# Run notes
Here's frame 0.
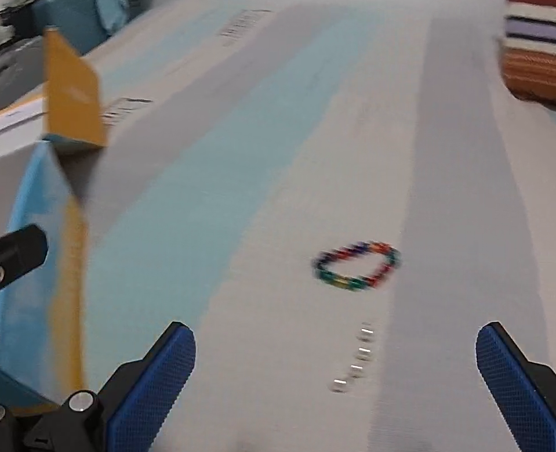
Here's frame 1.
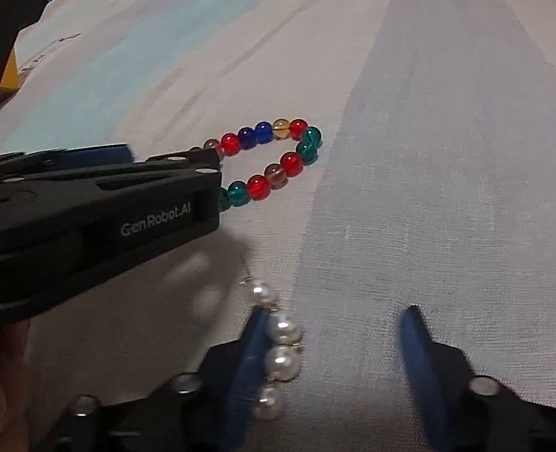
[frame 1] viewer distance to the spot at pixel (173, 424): 6.5cm
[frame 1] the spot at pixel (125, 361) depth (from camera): 11.9cm
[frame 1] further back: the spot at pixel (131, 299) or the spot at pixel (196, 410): The spot at pixel (131, 299)
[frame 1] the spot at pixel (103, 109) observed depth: 24.0cm
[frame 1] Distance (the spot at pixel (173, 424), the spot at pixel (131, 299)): 7.9cm
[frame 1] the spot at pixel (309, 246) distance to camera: 13.4cm
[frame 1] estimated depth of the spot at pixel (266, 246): 13.8cm
